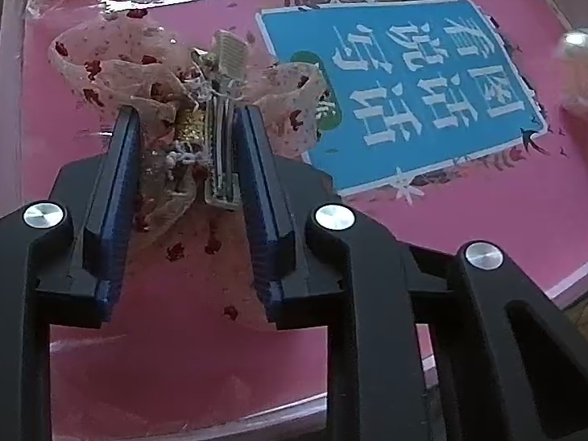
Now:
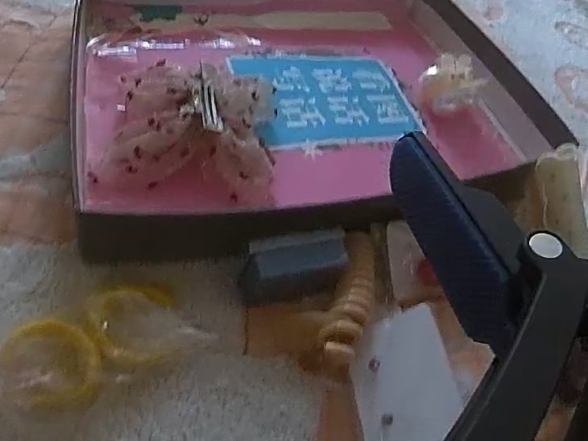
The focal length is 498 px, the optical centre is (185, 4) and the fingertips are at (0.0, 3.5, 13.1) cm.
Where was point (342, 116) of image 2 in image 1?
[442, 114]
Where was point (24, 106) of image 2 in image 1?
out of view
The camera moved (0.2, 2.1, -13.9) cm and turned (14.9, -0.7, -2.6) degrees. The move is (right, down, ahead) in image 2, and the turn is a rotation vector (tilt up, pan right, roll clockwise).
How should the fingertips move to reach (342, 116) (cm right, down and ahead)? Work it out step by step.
Match in image 1: (442, 114)
Lens distortion: noticeable, but triangulation still works here
Without the rotation = (442, 114) rotated by (-14.9, 0.7, 2.6) degrees = (468, 277)
Parallax in y = 277 - 116 = 161 px
Pixels from centre = 277 - 4 = 273 px
Depth = (focal length · move down - pixels from centre · move ahead) / parallax = (498 · 2.1 - 273 · (-13.9)) / 161 = (1045.8 - (-3794.7)) / 161 = 4840.5 / 161 = 30.1 cm
Right of the camera ≈ 10.0 cm
Down from the camera ≈ 7.1 cm
From the fingertips = (right, down, depth) - fingertips = (10.0, 7.1, 30.1) - (0.0, 3.5, 13.1) = (10.0, 3.6, 17.0) cm
Would closing now pinch that exact spot? no
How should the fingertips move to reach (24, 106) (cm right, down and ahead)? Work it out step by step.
Match in image 1: out of view, so can't triangulate
Estimated depth ≈ 27.6 cm
Right of the camera ≈ -9.4 cm
Down from the camera ≈ 5.9 cm
From the fingertips = (right, down, depth) - fingertips = (-9.4, 5.9, 27.6) - (0.0, 3.5, 13.1) = (-9.4, 2.4, 14.5) cm
Would closing now pinch that exact spot? no
